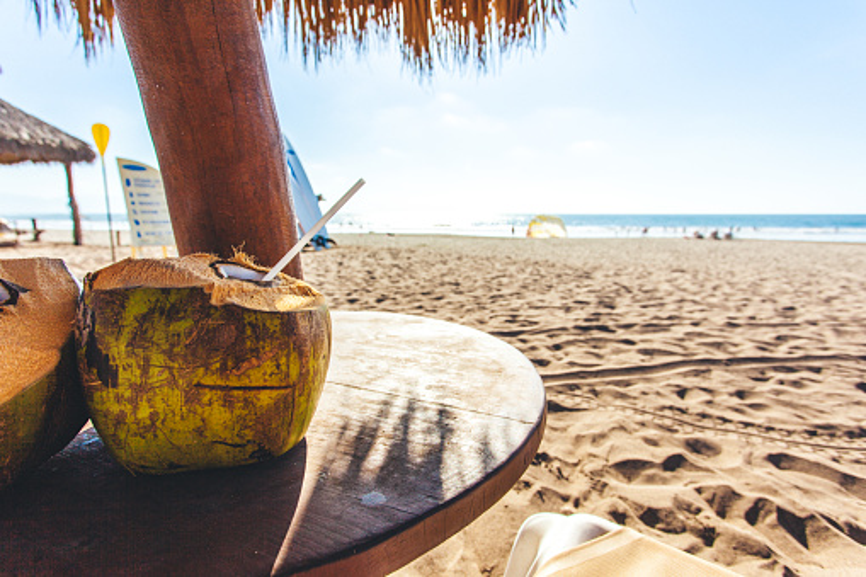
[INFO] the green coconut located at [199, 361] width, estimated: 16 centimeters
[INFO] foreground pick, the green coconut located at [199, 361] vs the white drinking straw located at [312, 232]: the green coconut
